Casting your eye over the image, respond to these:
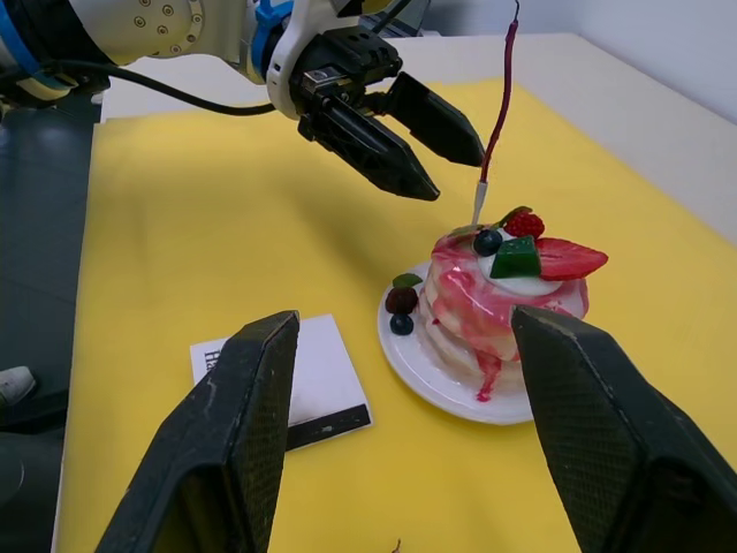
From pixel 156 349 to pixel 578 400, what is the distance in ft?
0.795

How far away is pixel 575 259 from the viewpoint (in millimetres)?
221

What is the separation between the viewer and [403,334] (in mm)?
269

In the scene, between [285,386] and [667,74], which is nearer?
[285,386]

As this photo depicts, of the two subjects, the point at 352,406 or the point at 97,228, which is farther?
the point at 97,228

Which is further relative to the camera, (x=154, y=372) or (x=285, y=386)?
(x=154, y=372)

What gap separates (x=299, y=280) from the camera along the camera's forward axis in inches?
12.03

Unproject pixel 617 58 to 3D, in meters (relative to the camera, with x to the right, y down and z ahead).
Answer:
(0.426, -0.371, 0.758)

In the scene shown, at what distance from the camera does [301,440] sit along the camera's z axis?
22.6cm

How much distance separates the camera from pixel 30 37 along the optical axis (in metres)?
0.249

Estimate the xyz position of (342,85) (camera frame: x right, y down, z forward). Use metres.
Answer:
(-0.014, -0.101, 0.238)

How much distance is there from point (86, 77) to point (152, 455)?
29.8 cm

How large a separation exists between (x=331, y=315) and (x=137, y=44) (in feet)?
0.665

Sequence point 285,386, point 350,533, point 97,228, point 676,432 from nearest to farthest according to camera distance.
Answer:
1. point 676,432
2. point 285,386
3. point 350,533
4. point 97,228

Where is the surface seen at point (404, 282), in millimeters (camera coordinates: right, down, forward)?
(24, 5, 291)

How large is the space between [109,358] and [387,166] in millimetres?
186

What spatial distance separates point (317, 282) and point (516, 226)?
136 mm

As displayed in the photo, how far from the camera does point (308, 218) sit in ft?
1.153

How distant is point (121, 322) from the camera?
0.268 m

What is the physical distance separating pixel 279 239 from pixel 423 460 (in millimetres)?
184

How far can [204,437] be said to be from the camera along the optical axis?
6.1 cm

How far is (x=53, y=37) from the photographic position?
0.252 meters

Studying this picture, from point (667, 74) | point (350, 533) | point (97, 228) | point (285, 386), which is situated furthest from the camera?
point (667, 74)
